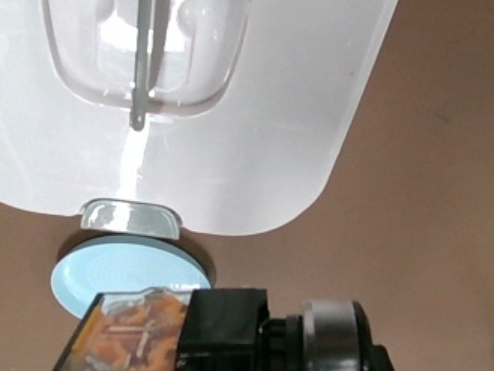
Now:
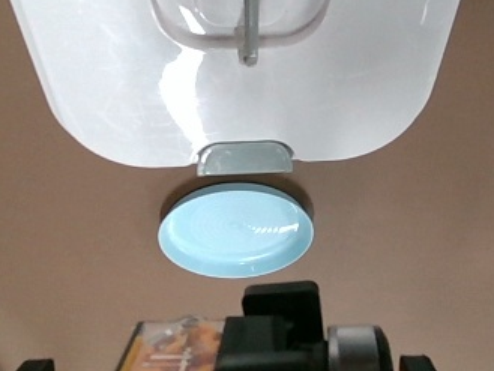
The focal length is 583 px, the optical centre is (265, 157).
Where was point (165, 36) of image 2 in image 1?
[62, 85]
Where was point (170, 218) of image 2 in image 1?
[65, 262]
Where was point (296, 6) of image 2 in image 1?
[197, 79]
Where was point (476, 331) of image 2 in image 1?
out of view
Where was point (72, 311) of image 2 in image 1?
out of view
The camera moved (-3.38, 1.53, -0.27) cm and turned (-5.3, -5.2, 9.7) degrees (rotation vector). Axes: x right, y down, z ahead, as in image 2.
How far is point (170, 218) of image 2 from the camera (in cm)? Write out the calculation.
Same point in image 1: (65, 262)
Lens distortion: small
Without the rotation = (65, 262) rotated by (5.3, 5.2, -9.7) degrees = (140, 232)
Shift in x = 140 - 170 = -30 px
Pixels from centre = 140 - 265 = -125 px
Depth = (focal length * move right - pixels from centre * move ahead) / shift = (583 * (-3.38) - (-125) * (-0.27)) / (-30) = (-1970.54 - 33.75) / (-30) = -2004.29 / (-30) = 66.8 cm
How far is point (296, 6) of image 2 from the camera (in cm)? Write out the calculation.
Same point in image 1: (197, 79)
Lens distortion: small
Without the rotation = (197, 79) rotated by (5.3, 5.2, -9.7) degrees = (233, 33)
Shift in x = 233 - 296 = -63 px
Pixels from centre = 233 - 265 = -32 px
Depth = (focal length * move right - pixels from centre * move ahead) / shift = (583 * (-3.38) - (-32) * (-0.27)) / (-63) = (-1970.54 - 8.64) / (-63) = -1979.18 / (-63) = 31.4 cm
